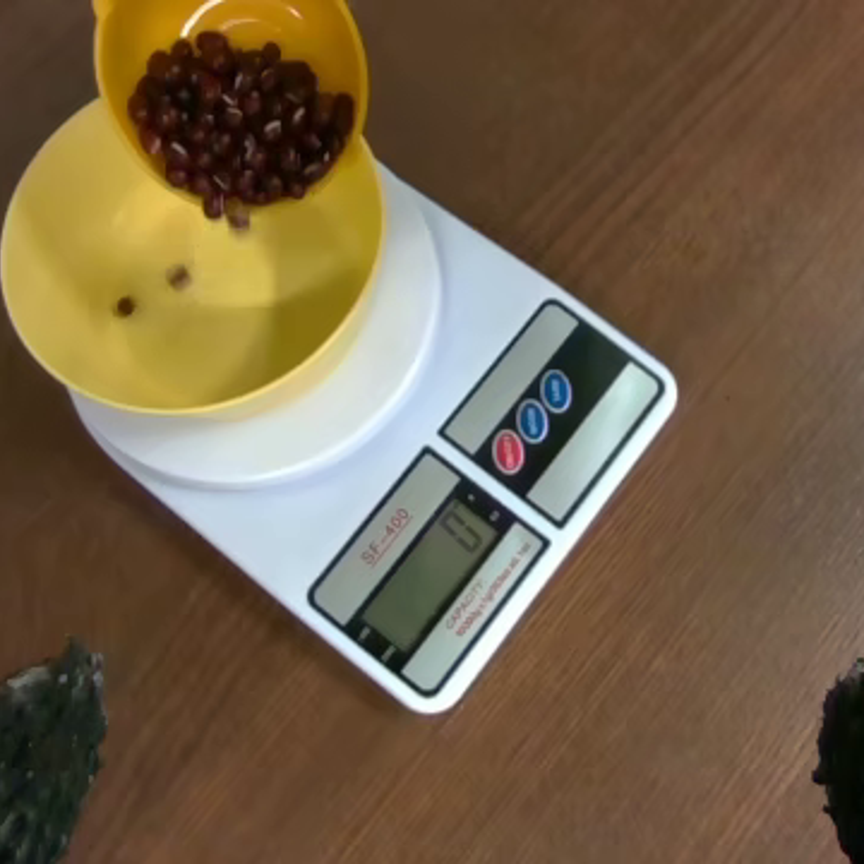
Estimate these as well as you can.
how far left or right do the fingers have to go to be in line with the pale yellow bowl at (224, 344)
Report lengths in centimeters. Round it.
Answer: left 9 centimeters
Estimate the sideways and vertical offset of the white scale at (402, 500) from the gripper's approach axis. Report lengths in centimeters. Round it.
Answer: left 3 centimeters / down 7 centimeters
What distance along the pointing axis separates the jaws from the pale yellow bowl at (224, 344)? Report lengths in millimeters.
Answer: 188 millimeters
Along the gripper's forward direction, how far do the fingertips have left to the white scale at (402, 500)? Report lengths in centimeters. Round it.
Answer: 17 centimeters
